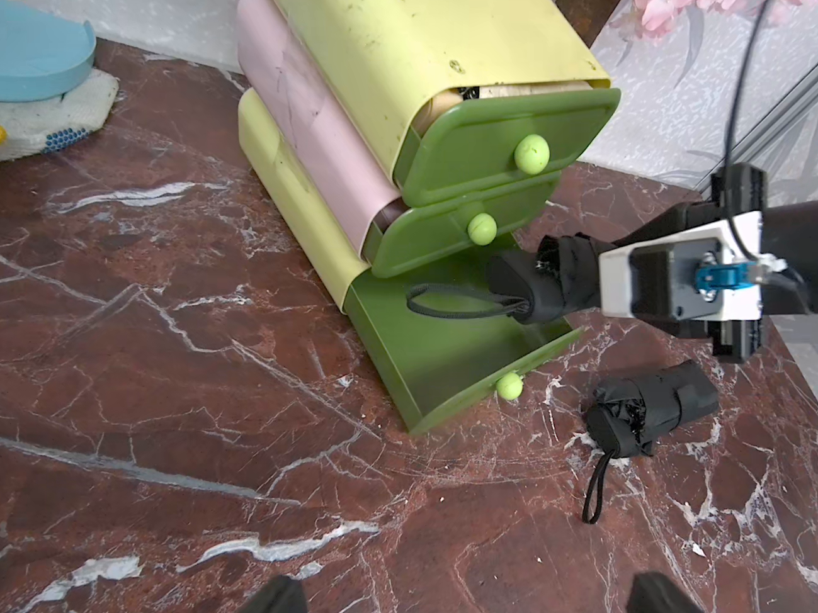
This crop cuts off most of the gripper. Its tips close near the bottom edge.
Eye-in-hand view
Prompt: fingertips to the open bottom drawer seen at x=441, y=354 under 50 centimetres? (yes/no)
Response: yes

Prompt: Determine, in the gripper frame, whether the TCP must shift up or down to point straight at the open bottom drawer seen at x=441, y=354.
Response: down

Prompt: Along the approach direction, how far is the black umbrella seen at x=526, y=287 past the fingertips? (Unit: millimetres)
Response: 197 millimetres

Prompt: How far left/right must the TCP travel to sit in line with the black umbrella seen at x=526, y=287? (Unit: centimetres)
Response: 3.8 centimetres to the right

